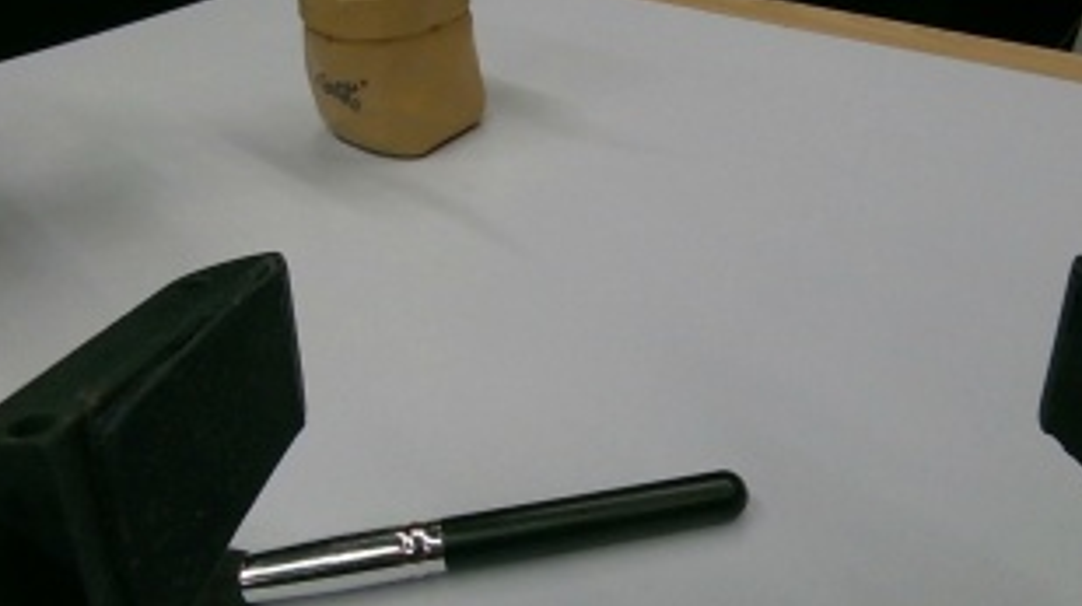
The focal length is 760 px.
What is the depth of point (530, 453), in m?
0.21
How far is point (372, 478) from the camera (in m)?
0.21
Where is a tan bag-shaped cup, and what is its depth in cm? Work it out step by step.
Location: (386, 33)
Opposite edges: (305, 65), (471, 39)
Size in the image = √((471 - 305)² + (65 - 39)²) = 168 px
True size ≈ 7.6 cm
Distance from the camera = focal length · true size / size in the image = 760 · 7.6 / 168 = 34.4 cm
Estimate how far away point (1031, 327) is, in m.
0.24
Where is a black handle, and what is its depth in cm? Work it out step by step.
Location: (502, 537)
Opposite edges: (447, 545), (743, 491)
Size in the image = √((743 - 447)² + (545 - 491)²) = 301 px
True size ≈ 7.1 cm
Distance from the camera = focal length · true size / size in the image = 760 · 7.1 / 301 = 17.9 cm
